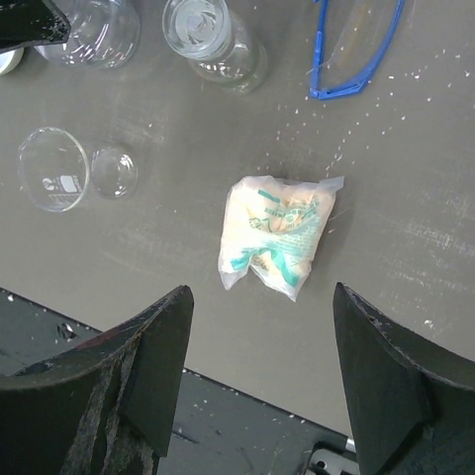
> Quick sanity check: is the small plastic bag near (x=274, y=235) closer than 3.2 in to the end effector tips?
no
